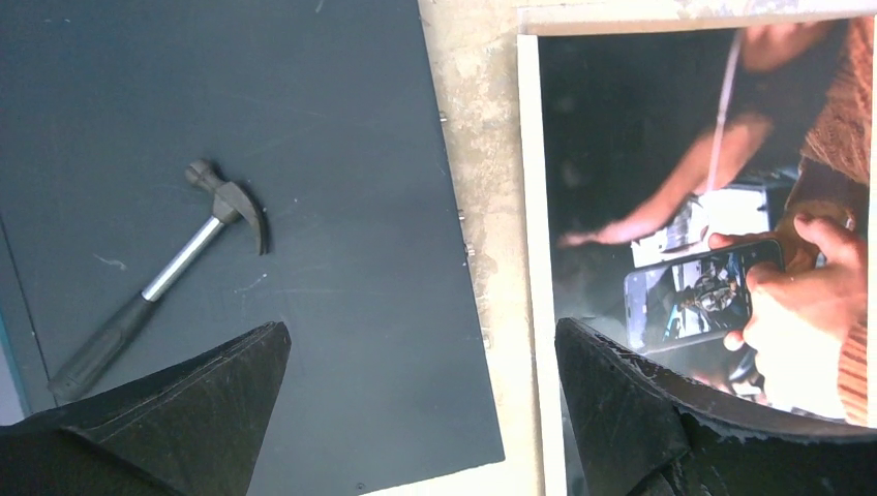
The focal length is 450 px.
The horizontal offset in the image from the tool tip to the hammer is twenty-one centimetres left.
Along the gripper's pointing direction, the hammer lies ahead of the fingertips by five centimetres.
